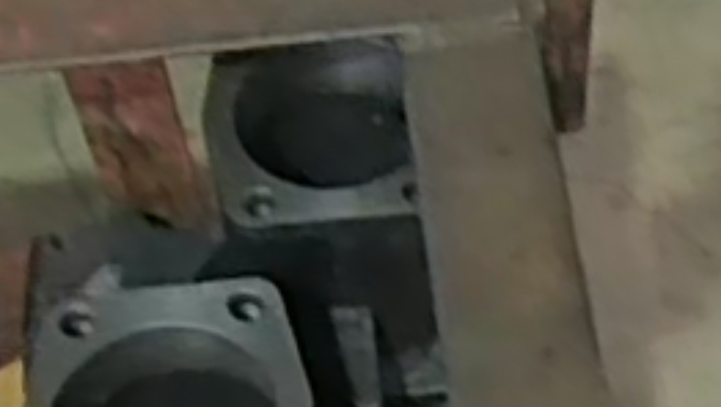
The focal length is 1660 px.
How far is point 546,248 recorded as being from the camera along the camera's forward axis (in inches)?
21.73

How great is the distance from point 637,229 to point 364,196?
806 mm

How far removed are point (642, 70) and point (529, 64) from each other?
87.6cm

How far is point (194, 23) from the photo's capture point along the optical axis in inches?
23.68

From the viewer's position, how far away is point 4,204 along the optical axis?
1.44 m

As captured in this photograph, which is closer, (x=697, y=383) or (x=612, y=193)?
(x=697, y=383)

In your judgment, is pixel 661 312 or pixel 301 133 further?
pixel 661 312

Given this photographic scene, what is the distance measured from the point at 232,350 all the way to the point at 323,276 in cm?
6.1

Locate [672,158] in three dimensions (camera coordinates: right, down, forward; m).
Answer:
(0.265, -0.039, 1.398)

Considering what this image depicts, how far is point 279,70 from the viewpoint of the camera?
633mm

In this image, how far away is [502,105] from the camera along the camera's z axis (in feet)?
1.91

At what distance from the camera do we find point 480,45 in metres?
0.60

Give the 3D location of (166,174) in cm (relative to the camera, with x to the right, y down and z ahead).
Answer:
(-8.4, -1.2, 73.7)

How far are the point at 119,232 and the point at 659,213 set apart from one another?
720mm

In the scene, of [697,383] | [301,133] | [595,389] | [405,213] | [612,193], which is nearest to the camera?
[595,389]

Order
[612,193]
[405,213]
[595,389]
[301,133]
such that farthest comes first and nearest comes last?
[612,193] → [301,133] → [405,213] → [595,389]

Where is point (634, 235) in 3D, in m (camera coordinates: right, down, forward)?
(0.225, 0.026, 1.356)

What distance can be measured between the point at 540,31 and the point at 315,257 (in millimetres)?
117

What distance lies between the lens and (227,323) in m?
0.57

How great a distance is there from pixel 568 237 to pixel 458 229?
0.04 m

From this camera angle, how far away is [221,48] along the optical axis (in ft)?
1.97

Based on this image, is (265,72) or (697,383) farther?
(697,383)

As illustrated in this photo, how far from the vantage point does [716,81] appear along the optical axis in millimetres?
1430
